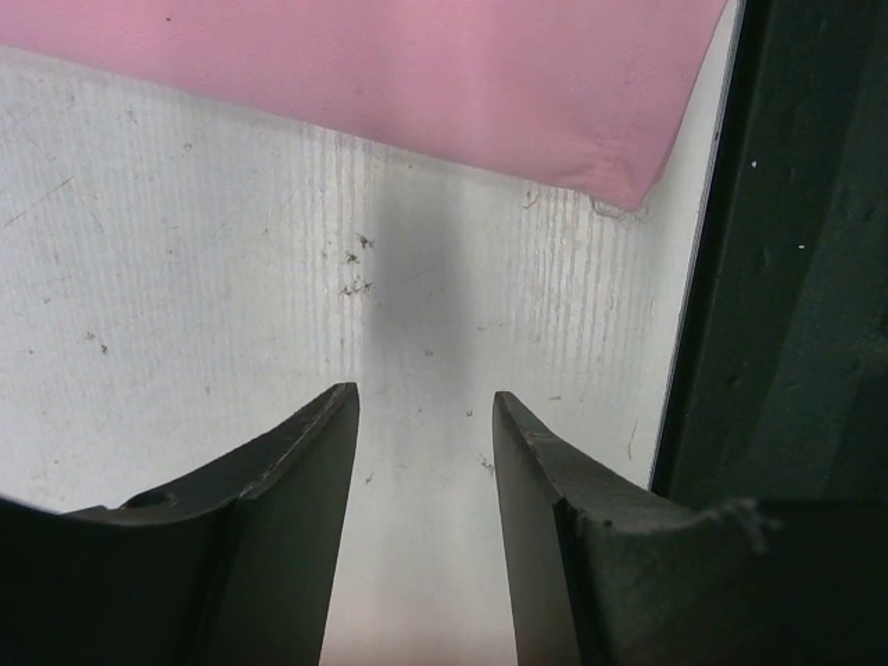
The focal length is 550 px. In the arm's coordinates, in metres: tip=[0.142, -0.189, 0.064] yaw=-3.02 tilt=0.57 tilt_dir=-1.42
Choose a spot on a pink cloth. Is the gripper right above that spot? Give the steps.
Pink cloth: at (565, 93)
Going straight down, the gripper lands at: (432, 340)
Offset right in the image ≈ 0.041 m
Offset up in the image ≈ 0.084 m
Image right, in the arm's axes = (cos(yaw), sin(yaw)) = (cos(-3.02), sin(-3.02)) = (-0.993, -0.121)
Image up, in the arm's axes = (-sin(yaw), cos(yaw)) = (0.121, -0.993)
Move = offset right × image right + offset up × image up = 0.041 × (-0.993, -0.121) + 0.084 × (0.121, -0.993) = (-0.031, -0.088) m
Target = tip + move = (0.142, -0.189) + (-0.031, -0.088) = (0.111, -0.277) m
Distance to move = √((-0.031)² + (-0.088)²) = 0.093 m
Lined up (within 0.02 m)? 0.093 ≥ 0.02, so no
